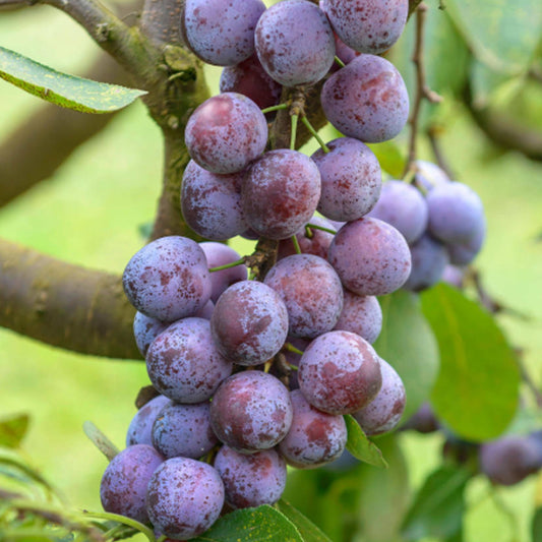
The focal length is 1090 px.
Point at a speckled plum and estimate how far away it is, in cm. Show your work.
Location: (281, 193)
Edges: (264, 236), (296, 151)
Apparent size = √((296 - 264)² + (236 - 151)²) = 91 px
Physical size ≈ 3.3 cm
Depth = focal length · physical size / apparent size = 1090 · 3.3 / 91 = 39.5 cm
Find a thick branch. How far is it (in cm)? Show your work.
Location: (172, 193)
Edges: (171, 234), (175, 138)
Apparent size = √((175 - 171)² + (234 - 138)²) = 96 px
Physical size ≈ 4.5 cm
Depth = focal length · physical size / apparent size = 1090 · 4.5 / 96 = 51.1 cm
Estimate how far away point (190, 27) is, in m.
0.41
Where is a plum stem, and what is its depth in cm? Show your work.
Location: (315, 134)
Edges: (303, 117), (327, 152)
Apparent size = √((327 - 303)² + (152 - 117)²) = 42 px
Physical size ≈ 1.6 cm
Depth = focal length · physical size / apparent size = 1090 · 1.6 / 42 = 41.5 cm
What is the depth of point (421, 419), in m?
0.75
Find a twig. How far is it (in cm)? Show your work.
Location: (419, 85)
Edges: (405, 173), (423, 4)
Apparent size = √((423 - 405)² + (173 - 4)²) = 170 px
Physical size ≈ 9.2 cm
Depth = focal length · physical size / apparent size = 1090 · 9.2 / 170 = 59.0 cm
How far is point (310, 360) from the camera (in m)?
0.40
